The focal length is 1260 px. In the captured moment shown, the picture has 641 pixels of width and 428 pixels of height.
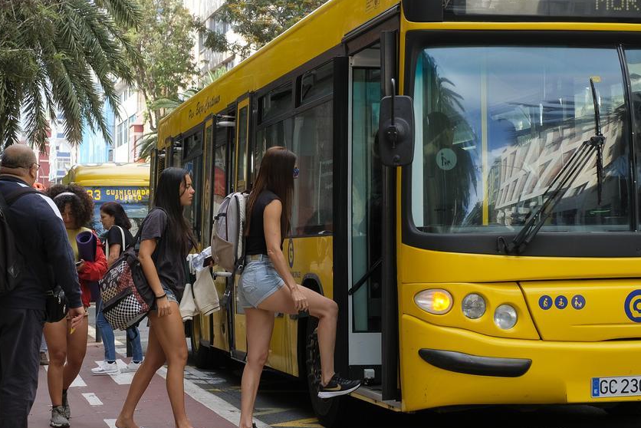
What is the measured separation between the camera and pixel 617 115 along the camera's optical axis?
707 cm

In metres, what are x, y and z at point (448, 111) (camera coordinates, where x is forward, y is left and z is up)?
(7.08, -0.72, 0.57)

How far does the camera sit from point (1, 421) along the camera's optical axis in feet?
22.6

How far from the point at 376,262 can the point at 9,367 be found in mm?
2440

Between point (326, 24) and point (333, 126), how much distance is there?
0.94 m

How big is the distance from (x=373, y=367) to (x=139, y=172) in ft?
81.3

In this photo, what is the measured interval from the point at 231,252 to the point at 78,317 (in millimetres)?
1111

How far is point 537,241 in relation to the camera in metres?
6.86

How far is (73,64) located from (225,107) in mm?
16479

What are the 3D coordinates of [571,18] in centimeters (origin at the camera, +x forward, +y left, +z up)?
(717, -142, 111)

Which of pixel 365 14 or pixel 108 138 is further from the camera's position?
pixel 108 138

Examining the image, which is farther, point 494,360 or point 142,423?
point 142,423

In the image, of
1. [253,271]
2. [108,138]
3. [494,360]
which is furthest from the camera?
[108,138]

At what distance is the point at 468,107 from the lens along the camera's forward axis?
23.1 feet

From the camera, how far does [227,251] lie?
815 cm

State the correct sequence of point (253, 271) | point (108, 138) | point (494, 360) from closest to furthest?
point (494, 360)
point (253, 271)
point (108, 138)

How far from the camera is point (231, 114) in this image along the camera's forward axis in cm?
1178

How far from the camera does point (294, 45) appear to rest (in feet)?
31.5

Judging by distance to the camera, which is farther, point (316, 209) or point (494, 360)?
point (316, 209)

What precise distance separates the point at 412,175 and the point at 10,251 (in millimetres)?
2269

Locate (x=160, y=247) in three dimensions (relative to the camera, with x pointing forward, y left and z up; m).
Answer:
(8.21, 1.05, -0.22)

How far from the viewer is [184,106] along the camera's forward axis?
14.8 meters

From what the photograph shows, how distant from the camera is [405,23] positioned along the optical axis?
23.4 ft
